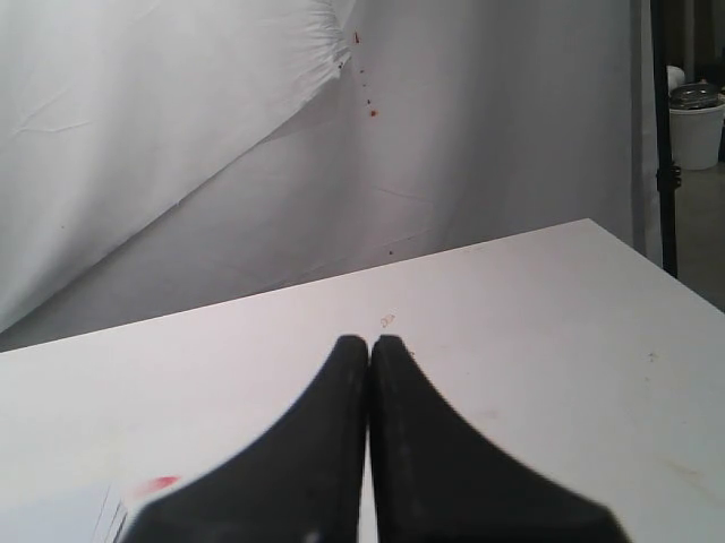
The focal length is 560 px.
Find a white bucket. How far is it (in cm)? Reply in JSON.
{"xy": [696, 129], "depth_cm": 238.4}
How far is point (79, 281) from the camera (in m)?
0.931
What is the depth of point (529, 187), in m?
1.006
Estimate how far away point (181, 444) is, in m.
0.457
